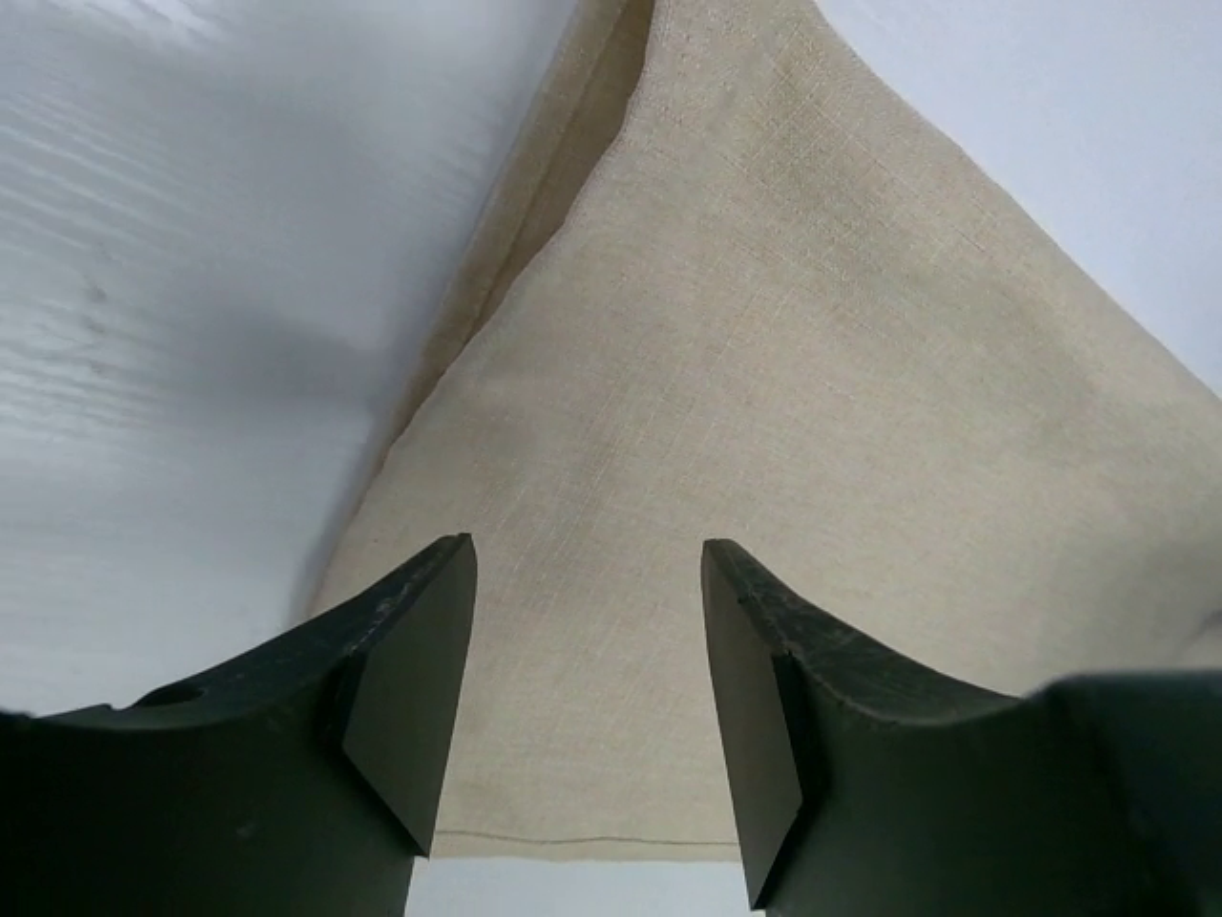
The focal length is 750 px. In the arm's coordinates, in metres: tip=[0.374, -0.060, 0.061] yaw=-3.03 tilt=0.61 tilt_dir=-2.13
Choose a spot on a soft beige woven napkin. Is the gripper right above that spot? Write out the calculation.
Soft beige woven napkin: at (783, 333)
Spot straight below the gripper: (514, 458)
Offset right in the image ≈ 0.078 m
Offset up in the image ≈ 0.025 m
Image right, in the arm's axes = (cos(yaw), sin(yaw)) = (cos(-3.03), sin(-3.03)) = (-0.994, -0.111)
Image up, in the arm's axes = (-sin(yaw), cos(yaw)) = (0.111, -0.994)
Move = offset right × image right + offset up × image up = 0.078 × (-0.994, -0.111) + 0.025 × (0.111, -0.994) = (-0.075, -0.034) m
Target = tip + move = (0.374, -0.060) + (-0.075, -0.034) = (0.299, -0.094) m
Distance to move = √((-0.075)² + (-0.034)²) = 0.082 m
Lined up (within 0.02 m)? 0.082 ≥ 0.02, so no
